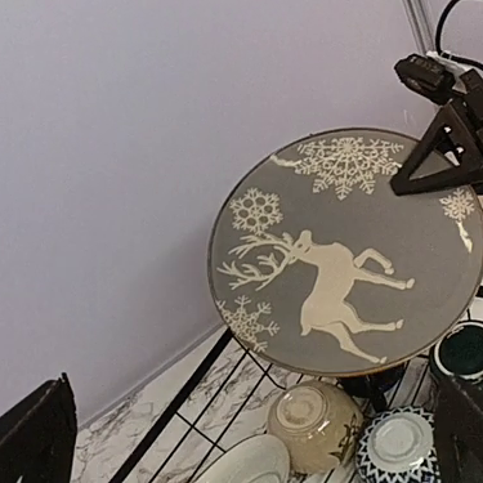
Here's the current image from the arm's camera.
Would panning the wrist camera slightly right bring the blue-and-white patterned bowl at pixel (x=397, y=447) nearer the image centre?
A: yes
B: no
A: yes
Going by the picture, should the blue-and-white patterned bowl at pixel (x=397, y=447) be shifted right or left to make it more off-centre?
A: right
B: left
A: right
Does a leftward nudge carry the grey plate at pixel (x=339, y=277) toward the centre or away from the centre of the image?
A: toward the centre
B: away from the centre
A: toward the centre
